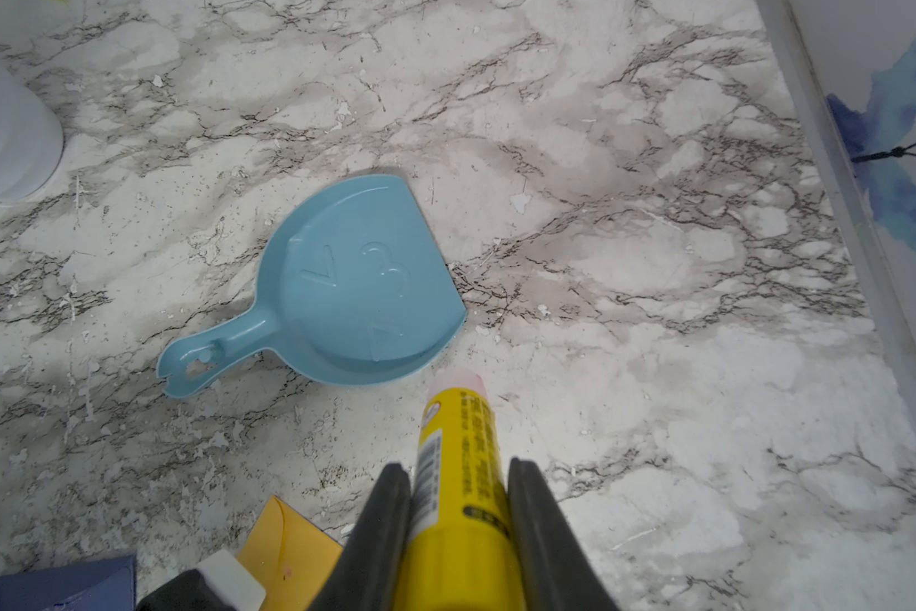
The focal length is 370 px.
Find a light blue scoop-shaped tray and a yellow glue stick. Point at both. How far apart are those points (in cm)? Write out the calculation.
Light blue scoop-shaped tray: pixel (356, 310), depth ≈ 28.2 cm
Yellow glue stick: pixel (460, 572), depth ≈ 5.8 cm
Gap in the image plane ≈ 7.4 cm
Depth gap = 28.2 - 5.8 = 22.4 cm
Distance = √(gap in the image plane² + depth gap²) = √(7.4² + 22.4²) = 23.6 cm
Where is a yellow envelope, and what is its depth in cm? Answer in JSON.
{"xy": [289, 553], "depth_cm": 25.1}
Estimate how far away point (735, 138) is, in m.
0.281
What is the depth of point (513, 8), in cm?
32.0
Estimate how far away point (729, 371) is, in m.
0.252
